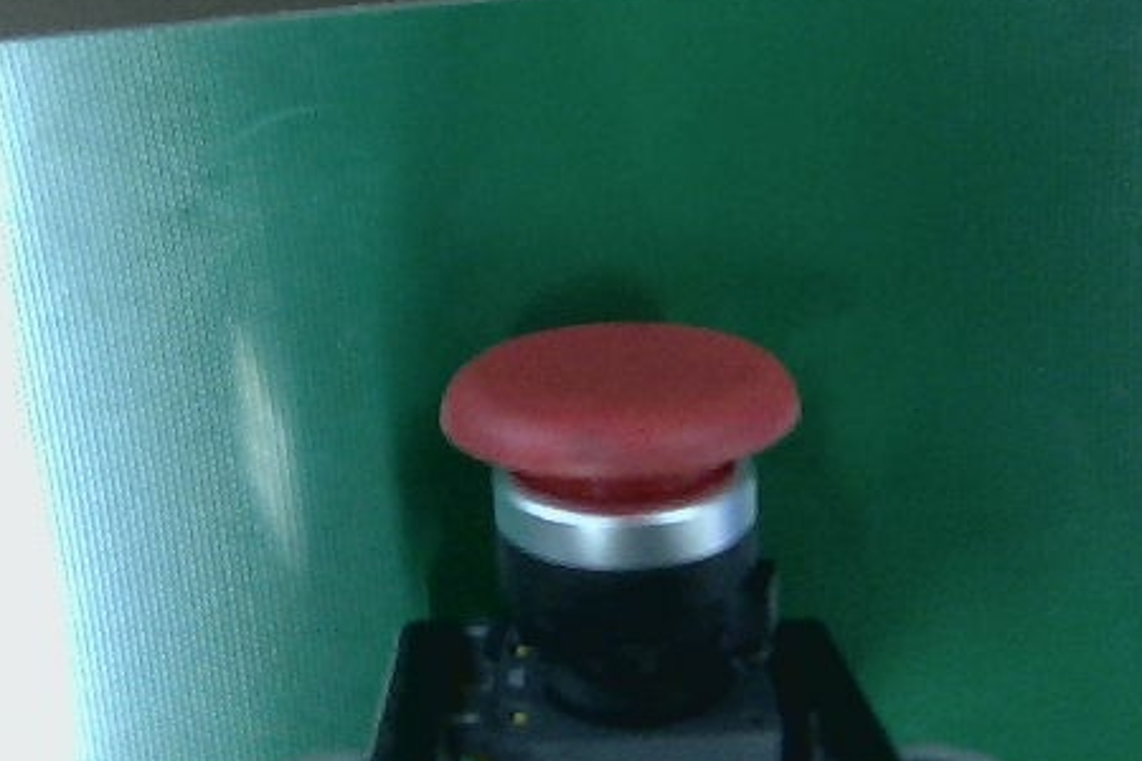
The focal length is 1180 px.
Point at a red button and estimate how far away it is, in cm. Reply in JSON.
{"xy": [617, 417], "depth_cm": 12.9}
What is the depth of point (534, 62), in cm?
14.5
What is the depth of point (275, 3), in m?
0.212
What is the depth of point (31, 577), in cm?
15.8
